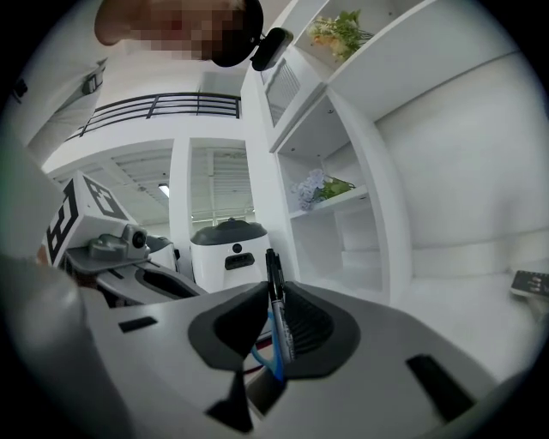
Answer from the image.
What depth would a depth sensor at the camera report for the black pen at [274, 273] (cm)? 12.0
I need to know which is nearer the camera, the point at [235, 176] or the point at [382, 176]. point at [382, 176]
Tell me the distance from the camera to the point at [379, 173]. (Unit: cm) 19.7
